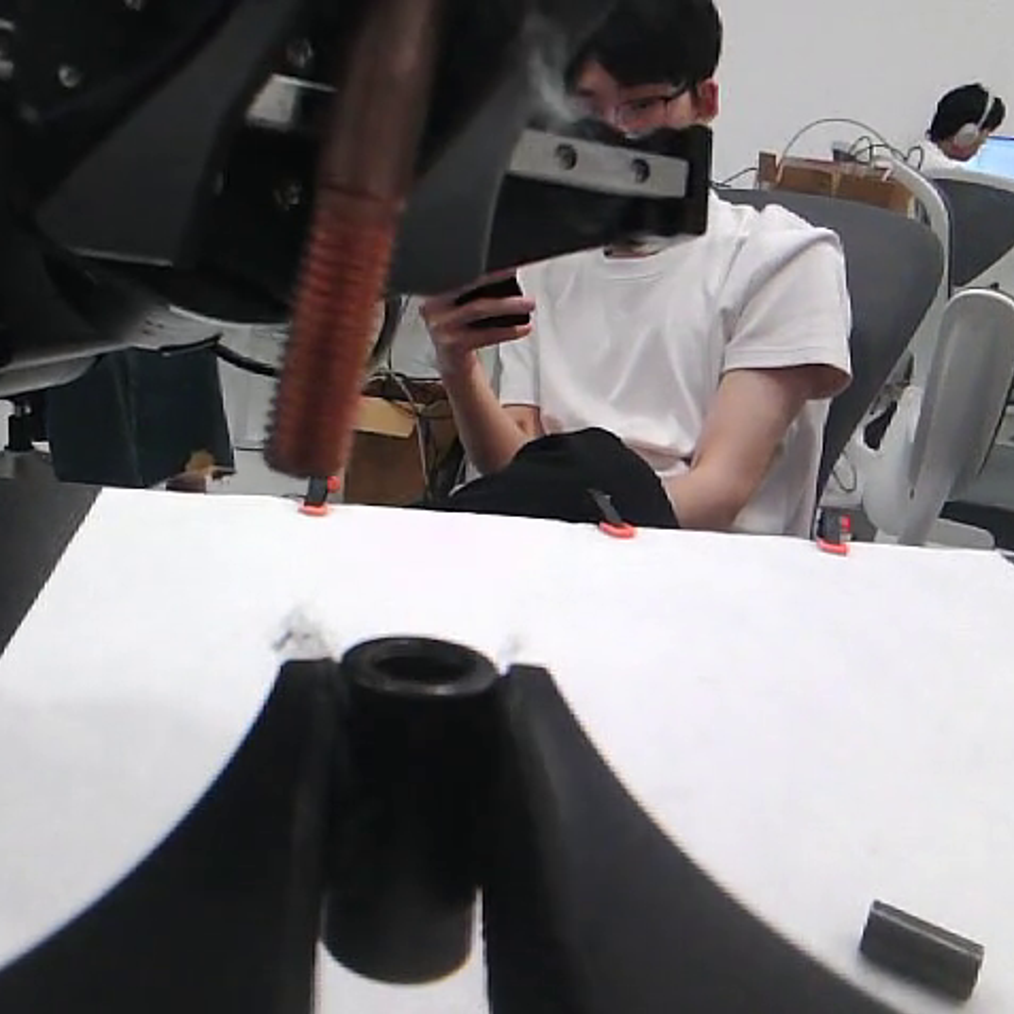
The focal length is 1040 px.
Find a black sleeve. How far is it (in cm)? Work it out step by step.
Position in the image: (921, 949)
Opposite edges: (908, 981), (933, 922)
Size in pixels = √((933 − 908)² + (981 − 922)²) = 64 px
Actual size ≈ 2.0 cm
Distance = focal length × actual size ÷ size in pixels = 1040 × 2.0 ÷ 64 = 32.5 cm
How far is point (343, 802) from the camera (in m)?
0.087
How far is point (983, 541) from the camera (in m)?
1.886
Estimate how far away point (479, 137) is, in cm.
12.5
